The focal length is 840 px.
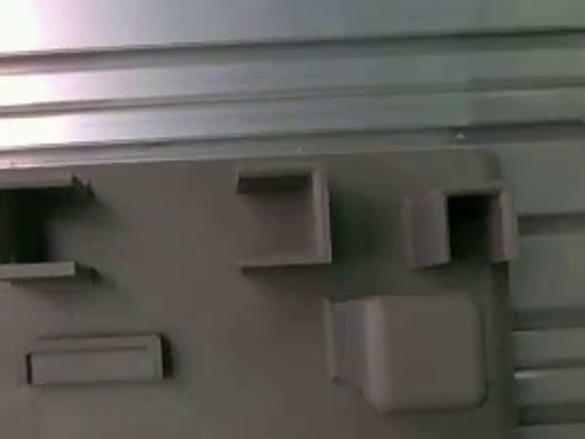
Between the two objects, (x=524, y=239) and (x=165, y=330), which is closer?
(x=165, y=330)

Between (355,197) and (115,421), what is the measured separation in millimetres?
135

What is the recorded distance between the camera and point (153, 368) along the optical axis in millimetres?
325

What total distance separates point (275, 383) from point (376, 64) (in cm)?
14.1

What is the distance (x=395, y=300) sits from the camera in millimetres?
207

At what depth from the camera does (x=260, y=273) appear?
1.122ft

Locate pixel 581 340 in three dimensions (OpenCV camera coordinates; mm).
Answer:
(121, 51, 358)

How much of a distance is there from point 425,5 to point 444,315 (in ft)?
0.651

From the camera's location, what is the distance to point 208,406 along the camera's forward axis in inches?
13.18

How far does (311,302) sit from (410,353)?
14.0cm

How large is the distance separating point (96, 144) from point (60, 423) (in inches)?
4.60

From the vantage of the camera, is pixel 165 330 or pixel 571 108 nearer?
pixel 165 330

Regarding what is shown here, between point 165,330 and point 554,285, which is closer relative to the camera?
point 165,330

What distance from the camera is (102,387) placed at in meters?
0.332

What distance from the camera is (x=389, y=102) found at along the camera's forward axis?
0.362 m

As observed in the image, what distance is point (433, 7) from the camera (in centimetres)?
36.8

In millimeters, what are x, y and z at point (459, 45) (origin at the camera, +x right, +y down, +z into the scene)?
(70, -73, 368)

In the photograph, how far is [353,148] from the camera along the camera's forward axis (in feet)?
1.178

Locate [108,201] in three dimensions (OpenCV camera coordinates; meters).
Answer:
(-0.076, -0.007, 0.342)

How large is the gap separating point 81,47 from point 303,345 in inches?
6.14

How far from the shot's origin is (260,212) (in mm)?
345
